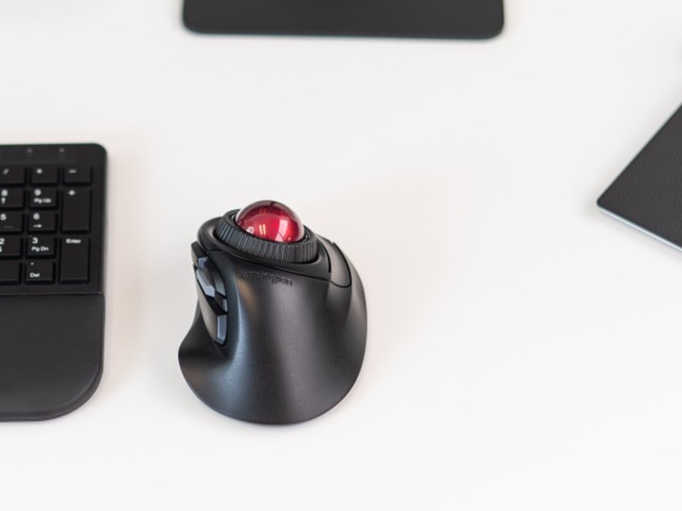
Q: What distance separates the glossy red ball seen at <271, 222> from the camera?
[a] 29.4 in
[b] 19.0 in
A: [a] 29.4 in
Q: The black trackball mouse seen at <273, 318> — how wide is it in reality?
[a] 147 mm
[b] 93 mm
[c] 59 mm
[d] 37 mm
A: [b] 93 mm
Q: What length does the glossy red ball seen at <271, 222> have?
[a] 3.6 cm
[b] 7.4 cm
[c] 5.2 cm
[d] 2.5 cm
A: [a] 3.6 cm
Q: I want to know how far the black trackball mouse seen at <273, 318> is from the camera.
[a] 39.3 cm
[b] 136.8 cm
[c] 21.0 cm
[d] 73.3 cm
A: [d] 73.3 cm
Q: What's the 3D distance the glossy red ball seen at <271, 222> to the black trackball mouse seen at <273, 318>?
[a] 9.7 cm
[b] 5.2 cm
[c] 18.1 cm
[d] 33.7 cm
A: [b] 5.2 cm
